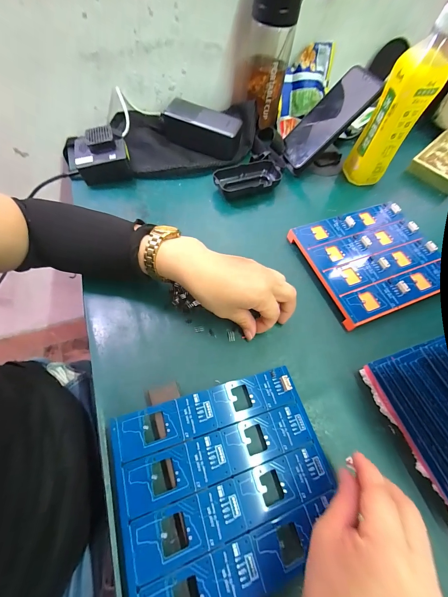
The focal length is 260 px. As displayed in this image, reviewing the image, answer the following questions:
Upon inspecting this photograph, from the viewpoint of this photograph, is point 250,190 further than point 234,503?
Yes

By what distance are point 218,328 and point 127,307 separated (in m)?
0.12

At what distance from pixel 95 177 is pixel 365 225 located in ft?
1.40

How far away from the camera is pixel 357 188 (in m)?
0.47

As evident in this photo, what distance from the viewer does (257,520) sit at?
8.81 inches

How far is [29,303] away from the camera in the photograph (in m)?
0.85

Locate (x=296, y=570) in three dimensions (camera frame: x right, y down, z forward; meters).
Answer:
(0.059, 0.222, 0.211)

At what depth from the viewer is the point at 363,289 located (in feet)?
1.12

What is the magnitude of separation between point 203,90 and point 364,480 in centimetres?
61.7

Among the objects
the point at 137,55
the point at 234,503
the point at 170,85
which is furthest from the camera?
the point at 170,85

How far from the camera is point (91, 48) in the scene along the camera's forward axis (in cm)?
40.5

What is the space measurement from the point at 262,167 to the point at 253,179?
0.02 meters

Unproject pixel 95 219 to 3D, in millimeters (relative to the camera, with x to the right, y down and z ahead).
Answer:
(-153, -94, 314)

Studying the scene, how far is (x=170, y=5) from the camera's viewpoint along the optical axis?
0.38 meters

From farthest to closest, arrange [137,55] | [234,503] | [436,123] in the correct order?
1. [436,123]
2. [137,55]
3. [234,503]

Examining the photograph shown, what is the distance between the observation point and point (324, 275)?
1.148ft

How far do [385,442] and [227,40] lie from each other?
0.61 meters

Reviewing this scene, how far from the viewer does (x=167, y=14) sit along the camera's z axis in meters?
0.39

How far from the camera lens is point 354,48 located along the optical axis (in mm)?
506

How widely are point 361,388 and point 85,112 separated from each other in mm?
623

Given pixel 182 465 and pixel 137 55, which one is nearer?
pixel 182 465

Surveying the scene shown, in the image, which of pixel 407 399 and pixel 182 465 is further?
pixel 407 399

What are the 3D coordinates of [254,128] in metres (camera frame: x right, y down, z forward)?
(0.058, -0.326, 0.499)
